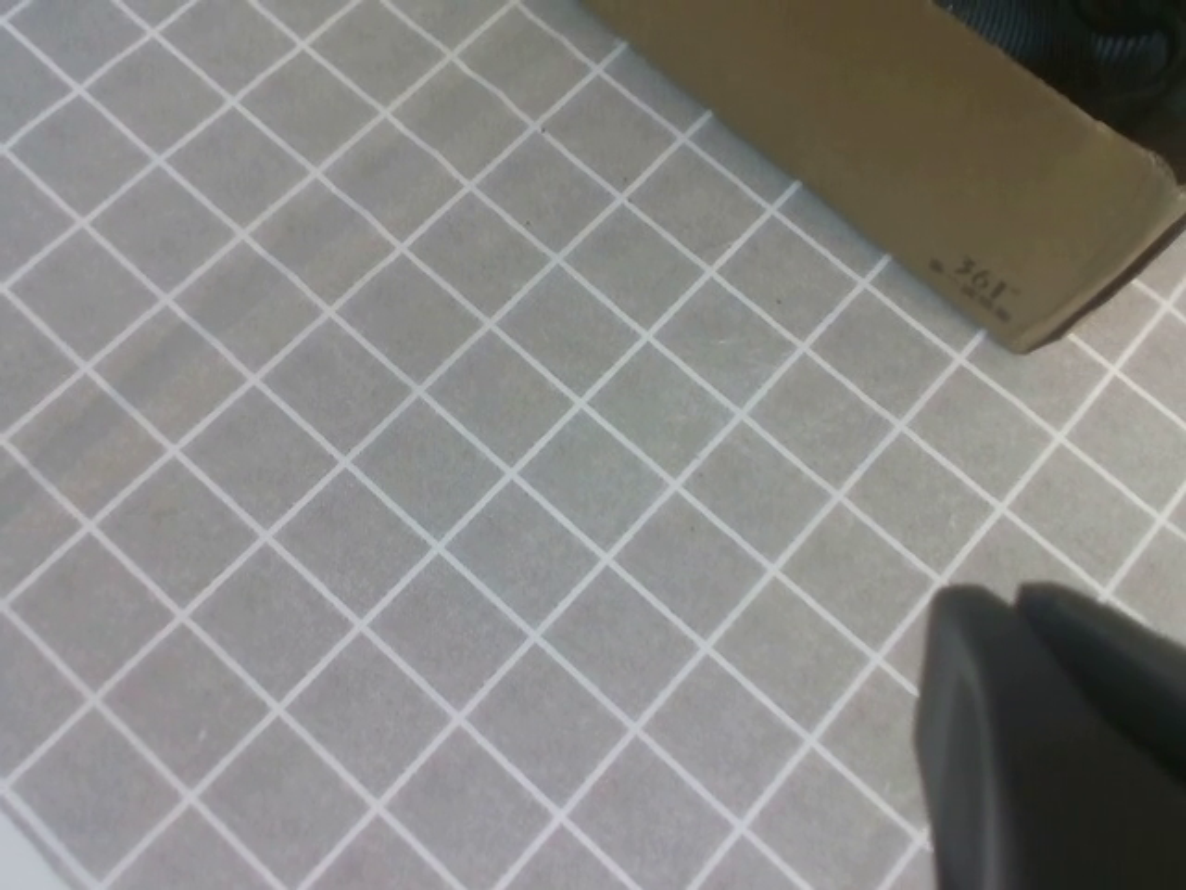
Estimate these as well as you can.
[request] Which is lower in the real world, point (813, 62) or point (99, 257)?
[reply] point (99, 257)
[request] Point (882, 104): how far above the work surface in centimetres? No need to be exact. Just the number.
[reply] 7
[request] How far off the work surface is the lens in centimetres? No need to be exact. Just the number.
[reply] 40
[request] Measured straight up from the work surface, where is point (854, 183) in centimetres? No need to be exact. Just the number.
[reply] 2
